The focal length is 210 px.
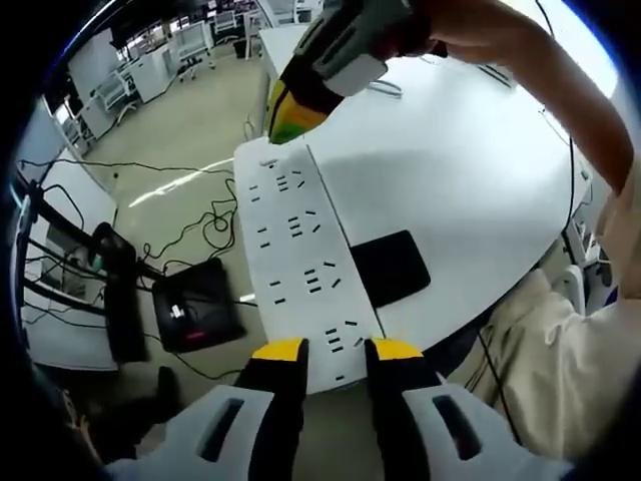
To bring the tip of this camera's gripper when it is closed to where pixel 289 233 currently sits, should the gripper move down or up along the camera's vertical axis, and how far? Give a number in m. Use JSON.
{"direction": "up", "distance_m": 0.056}

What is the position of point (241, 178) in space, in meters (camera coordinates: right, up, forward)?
(-0.083, 0.057, 0.172)

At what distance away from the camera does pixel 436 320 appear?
0.15 meters

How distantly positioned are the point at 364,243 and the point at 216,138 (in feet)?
5.13

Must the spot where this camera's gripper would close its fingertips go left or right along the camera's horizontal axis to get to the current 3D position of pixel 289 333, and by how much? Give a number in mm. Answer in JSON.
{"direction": "left", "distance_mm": 26}

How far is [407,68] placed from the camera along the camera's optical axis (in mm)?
351

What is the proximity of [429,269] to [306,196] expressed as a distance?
0.382ft

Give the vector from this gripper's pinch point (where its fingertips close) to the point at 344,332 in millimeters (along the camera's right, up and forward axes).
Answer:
(9, -7, 2)

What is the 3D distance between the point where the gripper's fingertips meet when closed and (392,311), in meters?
0.05

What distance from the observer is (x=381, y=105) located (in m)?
0.25

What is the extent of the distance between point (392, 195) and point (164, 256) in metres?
1.20

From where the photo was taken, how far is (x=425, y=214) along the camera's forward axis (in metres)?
0.18

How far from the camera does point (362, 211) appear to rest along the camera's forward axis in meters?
0.18

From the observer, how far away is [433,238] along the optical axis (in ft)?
0.57

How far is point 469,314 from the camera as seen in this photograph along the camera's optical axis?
0.15m

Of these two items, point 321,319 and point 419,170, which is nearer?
point 321,319

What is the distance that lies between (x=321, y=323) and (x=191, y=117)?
2146mm

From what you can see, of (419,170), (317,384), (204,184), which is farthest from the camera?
(204,184)

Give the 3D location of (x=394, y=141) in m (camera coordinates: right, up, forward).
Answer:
(0.071, 0.117, 0.219)

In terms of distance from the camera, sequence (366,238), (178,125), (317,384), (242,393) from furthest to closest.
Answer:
(178,125)
(366,238)
(317,384)
(242,393)

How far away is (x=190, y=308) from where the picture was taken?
737 millimetres

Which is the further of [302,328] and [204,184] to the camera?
[204,184]

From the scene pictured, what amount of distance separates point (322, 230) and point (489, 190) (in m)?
0.22

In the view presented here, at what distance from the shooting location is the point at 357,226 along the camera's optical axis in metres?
0.17

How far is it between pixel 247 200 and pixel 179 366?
1064 millimetres

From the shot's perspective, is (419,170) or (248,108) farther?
(248,108)

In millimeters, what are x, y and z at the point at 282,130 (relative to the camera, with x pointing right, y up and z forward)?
(-34, 76, 127)
